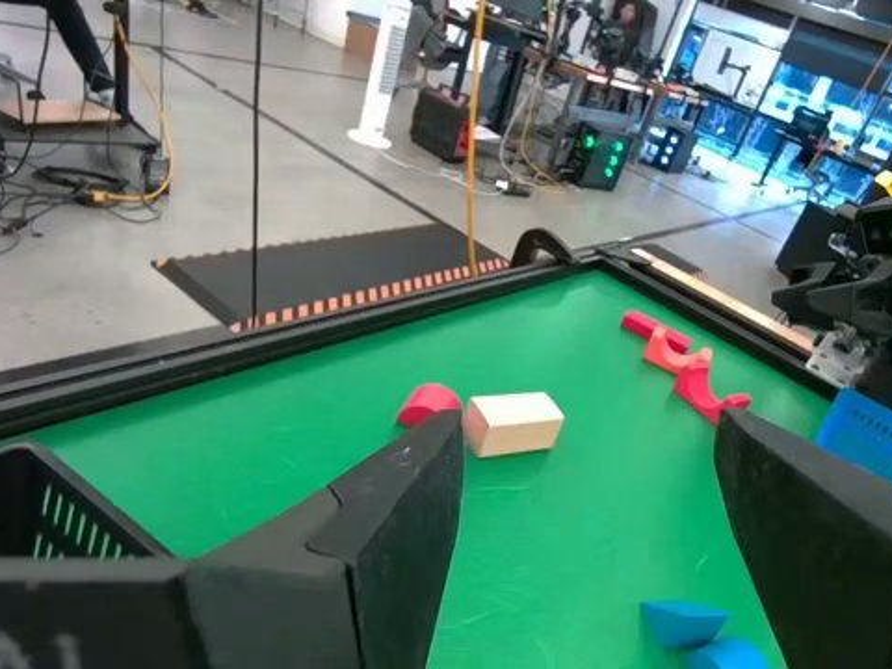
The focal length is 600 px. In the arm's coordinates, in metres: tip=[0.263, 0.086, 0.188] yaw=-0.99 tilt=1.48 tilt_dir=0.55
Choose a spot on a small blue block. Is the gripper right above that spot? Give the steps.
Small blue block: at (684, 623)
Spot straight below the gripper: below the picture
Gap right in the picture ~ 0.125 m
Gap up in the picture ~ 0.123 m
Picture right, in the arm's axes = (cos(yaw), sin(yaw)) = (cos(-0.99), sin(-0.99)) = (0.549, -0.836)
Picture up, in the arm's axes = (-sin(yaw), cos(yaw)) = (0.836, 0.549)
Move = gap right * picture right + gap up * picture up = 0.125 * (0.549, -0.836) + 0.123 * (0.836, 0.549) = (0.171, -0.037) m
Target = tip + move = (0.263, 0.086) + (0.171, -0.037) = (0.434, 0.049) m
Distance to move = sqrt(0.171**2 + (-0.037)**2) = 0.175 m
Lined up (within 0.02 m)? 0.175 >= 0.02, so no
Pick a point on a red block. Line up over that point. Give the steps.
Red block: at (432, 391)
Spot straight below the gripper: below the picture
Gap right in the picture ~ -0.030 m
Gap up in the picture ~ 0.259 m
Picture right, in the arm's axes = (cos(yaw), sin(yaw)) = (cos(-0.99), sin(-0.99)) = (0.549, -0.836)
Picture up, in the arm's axes = (-sin(yaw), cos(yaw)) = (0.836, 0.549)
Move = gap right * picture right + gap up * picture up = -0.030 * (0.549, -0.836) + 0.259 * (0.836, 0.549) = (0.200, 0.167) m
Target = tip + move = (0.263, 0.086) + (0.200, 0.167) = (0.463, 0.253) m
Distance to move = sqrt(0.200**2 + 0.167**2) = 0.261 m
Already lined up (within 0.02 m)? 0.261 >= 0.02, so no
